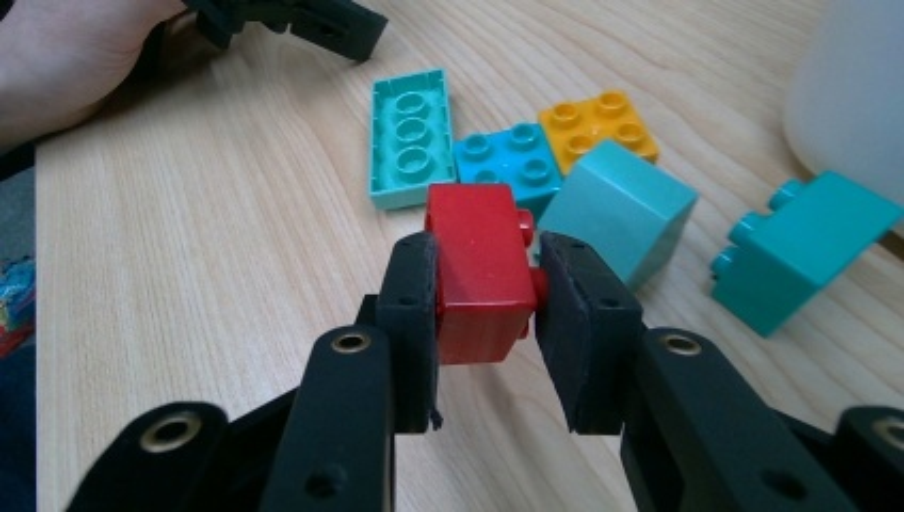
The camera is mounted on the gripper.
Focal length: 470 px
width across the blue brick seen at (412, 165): 31mm.
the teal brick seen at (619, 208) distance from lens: 125mm.
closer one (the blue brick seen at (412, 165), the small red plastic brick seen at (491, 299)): The small red plastic brick.
